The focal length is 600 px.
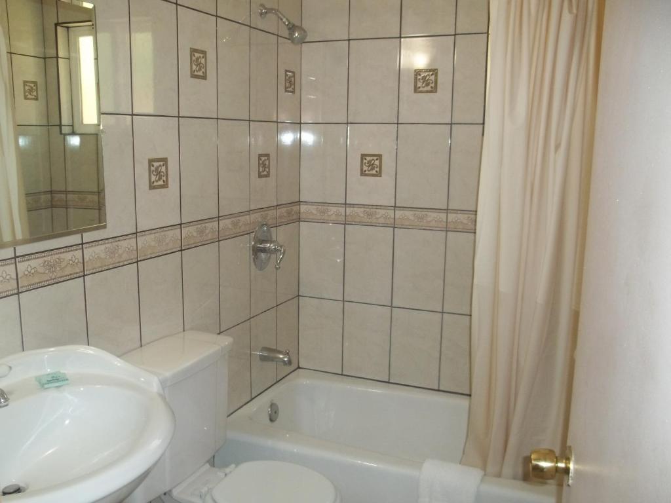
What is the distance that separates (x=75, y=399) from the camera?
1.41m

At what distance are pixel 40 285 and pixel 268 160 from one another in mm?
1206

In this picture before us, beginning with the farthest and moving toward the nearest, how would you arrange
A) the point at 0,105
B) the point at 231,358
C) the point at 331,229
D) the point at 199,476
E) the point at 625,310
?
the point at 331,229 > the point at 231,358 > the point at 199,476 > the point at 0,105 > the point at 625,310

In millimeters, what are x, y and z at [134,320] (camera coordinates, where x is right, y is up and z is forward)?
(-614, -211, 1843)

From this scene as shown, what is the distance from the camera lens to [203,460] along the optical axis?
194cm

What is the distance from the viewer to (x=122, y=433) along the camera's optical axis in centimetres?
134

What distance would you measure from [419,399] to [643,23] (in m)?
2.30

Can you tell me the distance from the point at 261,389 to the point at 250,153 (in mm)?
1023

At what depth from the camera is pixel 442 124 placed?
2.55 m

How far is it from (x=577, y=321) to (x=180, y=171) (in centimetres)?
140

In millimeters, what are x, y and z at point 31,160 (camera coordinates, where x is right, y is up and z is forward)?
(-731, 220, 1447)

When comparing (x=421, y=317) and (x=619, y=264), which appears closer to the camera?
(x=619, y=264)

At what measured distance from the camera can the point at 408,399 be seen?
274 centimetres

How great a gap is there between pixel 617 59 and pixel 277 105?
1899 millimetres

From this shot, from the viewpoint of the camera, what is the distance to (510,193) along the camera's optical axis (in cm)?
204

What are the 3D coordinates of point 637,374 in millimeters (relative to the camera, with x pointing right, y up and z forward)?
(284, -116, 567)

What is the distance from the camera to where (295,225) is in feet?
9.26

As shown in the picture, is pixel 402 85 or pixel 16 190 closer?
pixel 16 190

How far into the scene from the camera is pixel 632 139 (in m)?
0.65

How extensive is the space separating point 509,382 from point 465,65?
4.21 ft

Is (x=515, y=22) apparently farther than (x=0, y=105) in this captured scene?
Yes

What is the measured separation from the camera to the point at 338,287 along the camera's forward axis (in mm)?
2865

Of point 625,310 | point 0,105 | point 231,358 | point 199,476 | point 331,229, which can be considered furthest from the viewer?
point 331,229
